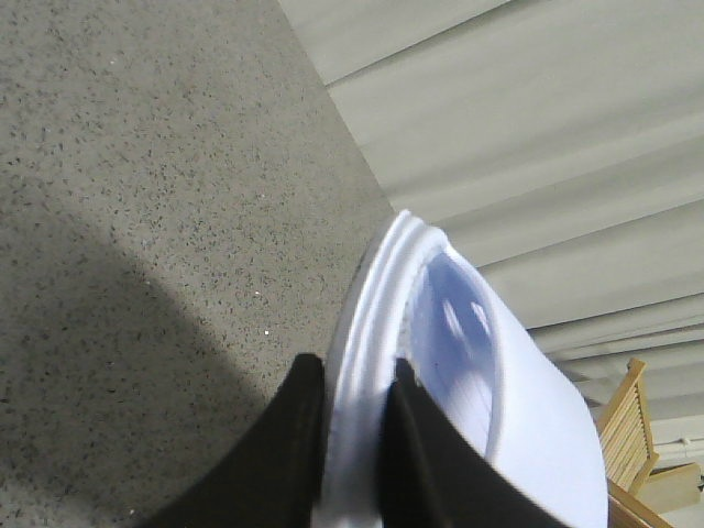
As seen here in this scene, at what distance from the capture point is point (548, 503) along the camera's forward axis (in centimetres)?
13.6

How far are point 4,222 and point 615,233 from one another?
30.33 inches

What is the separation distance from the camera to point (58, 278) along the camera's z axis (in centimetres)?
23.1

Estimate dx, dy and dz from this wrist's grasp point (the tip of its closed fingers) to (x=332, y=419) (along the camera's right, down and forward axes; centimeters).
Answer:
(-0.3, -0.3, -2.4)

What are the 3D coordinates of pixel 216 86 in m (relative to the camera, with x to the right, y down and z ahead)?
(-0.096, -0.110, 0.384)

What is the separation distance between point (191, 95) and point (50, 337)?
0.622 ft

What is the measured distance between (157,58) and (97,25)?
4.5 centimetres

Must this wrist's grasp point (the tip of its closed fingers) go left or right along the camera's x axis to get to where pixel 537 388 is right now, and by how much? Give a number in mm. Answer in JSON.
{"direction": "right", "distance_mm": 53}

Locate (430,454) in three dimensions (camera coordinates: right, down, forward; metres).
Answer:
(0.011, 0.030, 0.077)

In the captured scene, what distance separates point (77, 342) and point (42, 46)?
0.136 meters

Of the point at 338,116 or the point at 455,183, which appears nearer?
the point at 338,116

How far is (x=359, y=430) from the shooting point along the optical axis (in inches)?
3.66

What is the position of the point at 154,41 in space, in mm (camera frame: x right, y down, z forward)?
(-120, -122, 331)

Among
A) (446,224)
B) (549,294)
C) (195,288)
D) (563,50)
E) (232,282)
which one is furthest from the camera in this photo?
(549,294)

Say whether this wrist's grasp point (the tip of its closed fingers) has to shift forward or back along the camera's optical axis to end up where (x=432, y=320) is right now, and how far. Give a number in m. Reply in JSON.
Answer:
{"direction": "forward", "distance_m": 0.046}

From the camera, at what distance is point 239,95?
41.3cm

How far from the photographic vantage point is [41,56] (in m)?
0.249

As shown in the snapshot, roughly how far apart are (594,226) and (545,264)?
0.359 ft

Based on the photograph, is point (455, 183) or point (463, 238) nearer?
point (455, 183)

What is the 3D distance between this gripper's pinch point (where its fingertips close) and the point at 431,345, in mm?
50

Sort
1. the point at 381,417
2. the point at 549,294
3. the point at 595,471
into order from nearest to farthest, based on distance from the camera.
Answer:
the point at 381,417
the point at 595,471
the point at 549,294

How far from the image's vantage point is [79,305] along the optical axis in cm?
23.7

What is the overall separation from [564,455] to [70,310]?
0.198 metres

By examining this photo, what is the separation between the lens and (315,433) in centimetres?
8.7

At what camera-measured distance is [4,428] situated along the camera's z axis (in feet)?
0.642

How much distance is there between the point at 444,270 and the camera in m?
0.162

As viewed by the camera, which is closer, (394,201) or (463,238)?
(394,201)
